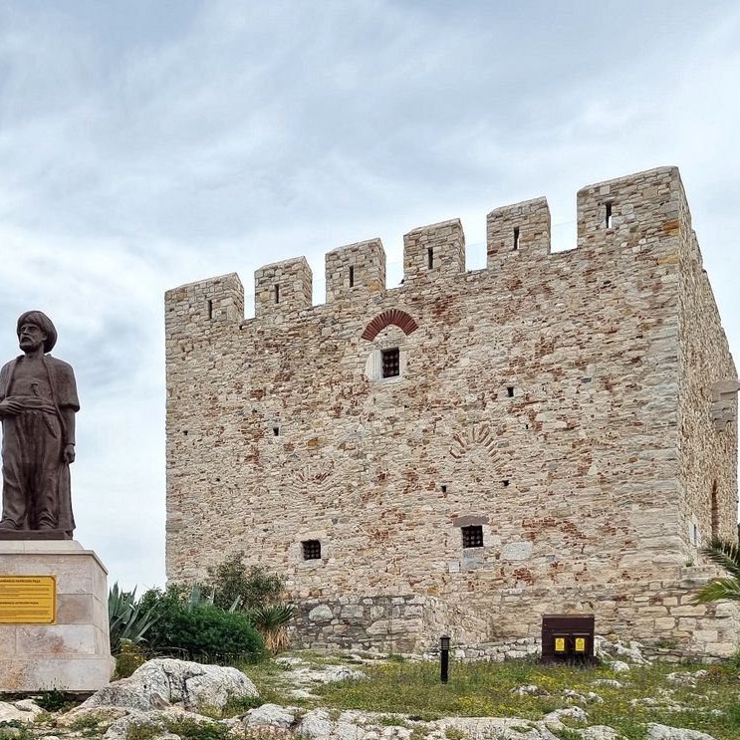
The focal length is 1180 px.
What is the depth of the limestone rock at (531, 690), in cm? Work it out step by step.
Edges: (510, 690), (546, 691)
True size ≈ 37.4 cm
Size in pixels = √((546 - 510)² + (691 - 690)²) = 36 px
Distance = focal length · true size / size in pixels = 1180 · 37.4 / 36 = 1225.9 cm
